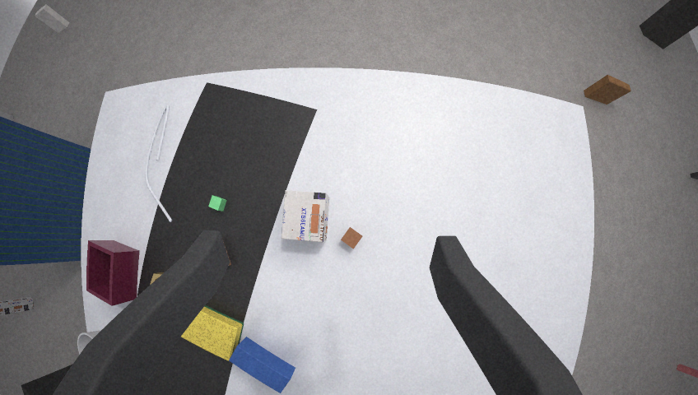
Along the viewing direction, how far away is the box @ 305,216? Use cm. about 35.5 cm
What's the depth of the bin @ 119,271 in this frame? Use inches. about 14.0 in
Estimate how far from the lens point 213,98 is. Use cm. about 43.4 cm
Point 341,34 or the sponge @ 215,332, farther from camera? point 341,34
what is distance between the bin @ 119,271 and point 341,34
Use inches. about 48.2 in
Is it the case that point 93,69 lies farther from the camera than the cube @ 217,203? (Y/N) Y
